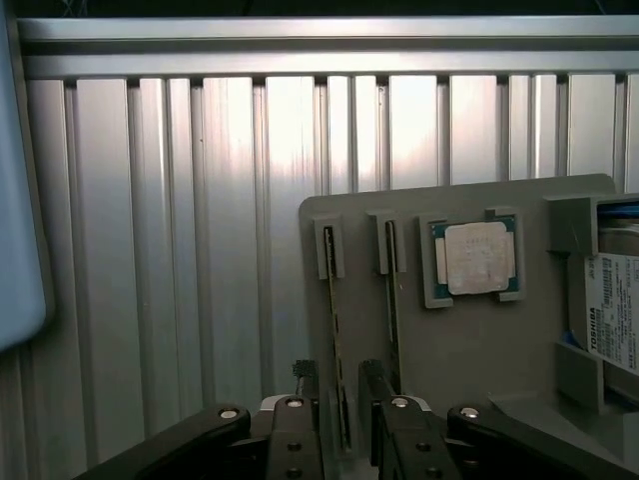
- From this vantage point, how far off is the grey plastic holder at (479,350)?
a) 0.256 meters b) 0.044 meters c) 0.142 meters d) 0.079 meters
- a)
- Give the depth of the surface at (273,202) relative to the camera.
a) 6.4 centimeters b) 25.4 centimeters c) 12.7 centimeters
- b)
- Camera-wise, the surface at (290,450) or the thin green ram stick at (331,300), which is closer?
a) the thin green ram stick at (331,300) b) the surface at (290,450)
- b)
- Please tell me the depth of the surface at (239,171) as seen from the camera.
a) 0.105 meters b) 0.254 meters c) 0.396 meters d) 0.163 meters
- b)
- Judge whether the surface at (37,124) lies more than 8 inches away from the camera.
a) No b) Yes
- b)
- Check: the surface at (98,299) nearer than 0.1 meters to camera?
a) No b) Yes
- a)
